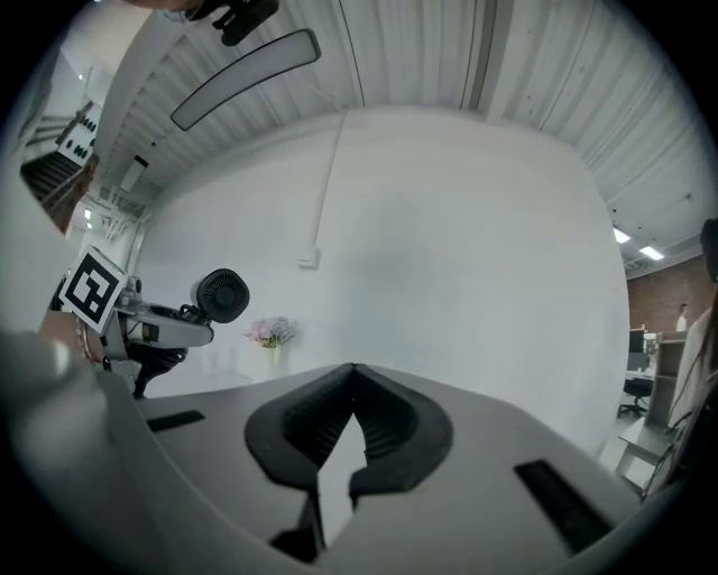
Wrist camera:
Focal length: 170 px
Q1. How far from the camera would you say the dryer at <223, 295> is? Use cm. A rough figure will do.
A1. 19 cm

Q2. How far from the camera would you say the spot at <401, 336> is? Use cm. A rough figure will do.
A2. 59 cm

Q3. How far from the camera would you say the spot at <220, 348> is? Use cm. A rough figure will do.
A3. 72 cm

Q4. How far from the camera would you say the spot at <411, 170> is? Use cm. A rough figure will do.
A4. 73 cm

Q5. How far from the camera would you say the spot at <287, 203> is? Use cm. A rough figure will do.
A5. 81 cm

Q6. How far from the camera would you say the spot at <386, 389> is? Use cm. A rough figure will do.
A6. 8 cm

